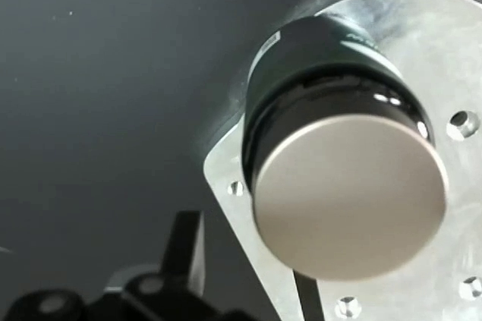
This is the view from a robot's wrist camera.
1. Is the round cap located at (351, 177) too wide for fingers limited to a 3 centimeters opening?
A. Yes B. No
A
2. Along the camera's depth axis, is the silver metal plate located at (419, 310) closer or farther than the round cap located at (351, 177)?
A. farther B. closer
A
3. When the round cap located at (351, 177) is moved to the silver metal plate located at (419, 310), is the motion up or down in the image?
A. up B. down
B
